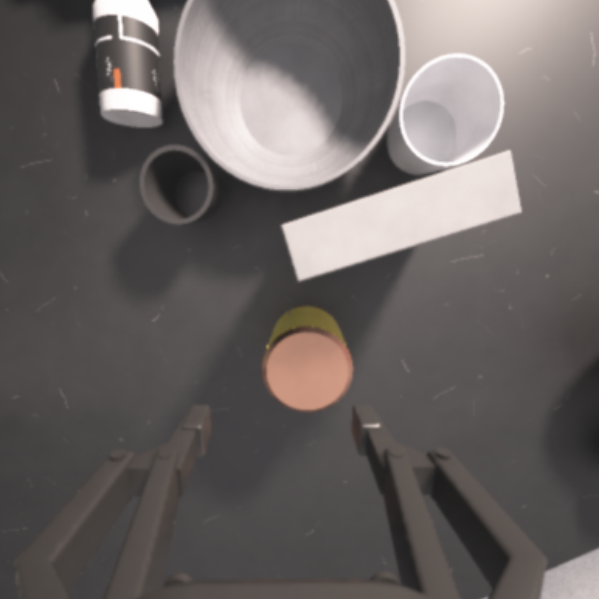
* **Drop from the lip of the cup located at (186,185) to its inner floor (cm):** 6.0
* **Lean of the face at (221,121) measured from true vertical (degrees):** 43
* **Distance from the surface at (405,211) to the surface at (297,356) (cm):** 13.7
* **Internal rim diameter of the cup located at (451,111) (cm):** 7.4
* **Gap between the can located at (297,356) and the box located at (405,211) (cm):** 4.1
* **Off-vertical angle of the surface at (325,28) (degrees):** 49
